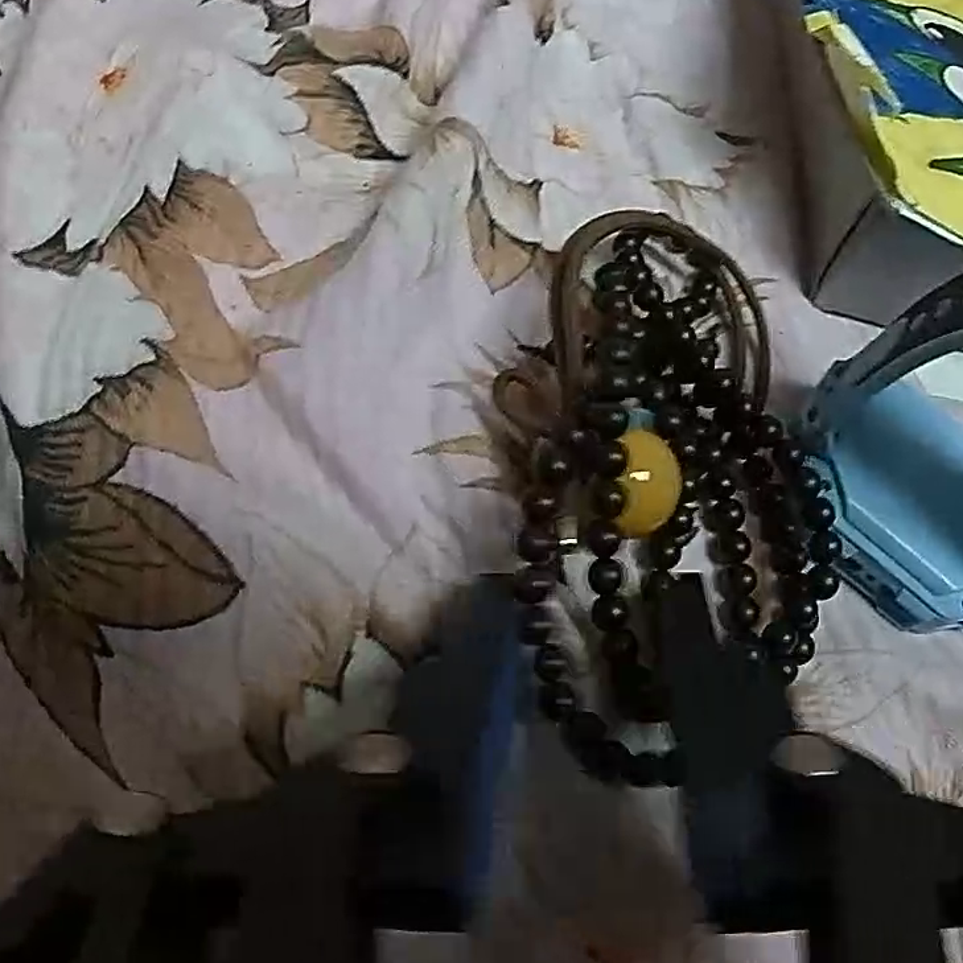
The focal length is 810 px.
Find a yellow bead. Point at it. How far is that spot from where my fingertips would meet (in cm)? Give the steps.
Where the fingertips would meet: at (579, 604), depth: about 13.1 cm
Yellow bead: at (654, 470), depth: about 12.5 cm
Ahead = object depth - fingertip depth = 12.5 - 13.1 = -0.6 cm
Right of the fingertips: about 1.2 cm
Down from the fingertips: about -2.3 cm
Straight-line distance = sqrt(ahead^2 + right^2 + down^2) = sqrt((-0.6)^2 + 1.2^2 + (-2.3)^2) = 2.7 cm
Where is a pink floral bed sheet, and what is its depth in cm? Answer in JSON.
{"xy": [31, 292], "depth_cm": 12.2}
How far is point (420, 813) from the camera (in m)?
0.071
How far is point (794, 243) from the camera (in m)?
0.192
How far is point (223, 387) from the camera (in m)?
0.125
